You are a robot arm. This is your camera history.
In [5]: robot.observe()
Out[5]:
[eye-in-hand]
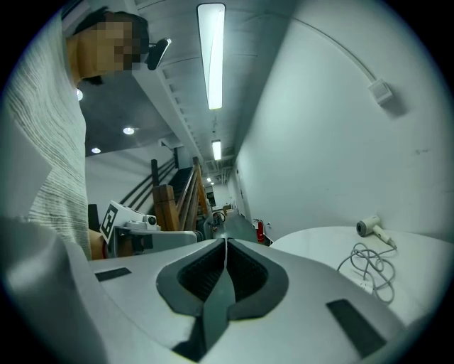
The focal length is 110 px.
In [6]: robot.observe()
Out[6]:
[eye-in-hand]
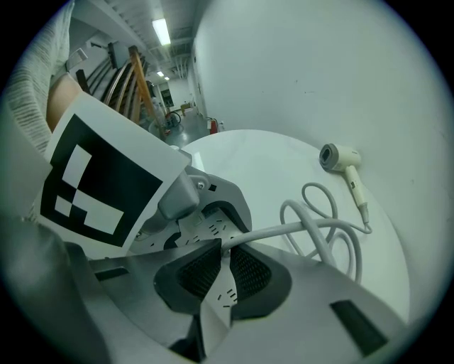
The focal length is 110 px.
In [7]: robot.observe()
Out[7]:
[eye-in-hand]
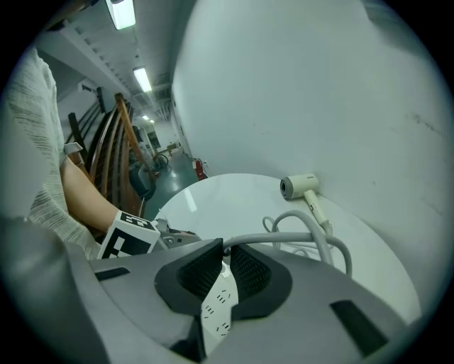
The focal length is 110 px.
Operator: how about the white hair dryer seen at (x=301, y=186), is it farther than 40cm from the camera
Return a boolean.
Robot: false
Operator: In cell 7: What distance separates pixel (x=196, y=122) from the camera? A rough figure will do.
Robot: 128cm
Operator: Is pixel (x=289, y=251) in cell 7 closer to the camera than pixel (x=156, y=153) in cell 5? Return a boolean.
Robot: true
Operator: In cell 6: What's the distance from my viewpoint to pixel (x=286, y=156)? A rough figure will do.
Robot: 29cm
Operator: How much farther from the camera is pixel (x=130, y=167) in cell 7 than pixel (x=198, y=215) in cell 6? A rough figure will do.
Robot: 127cm
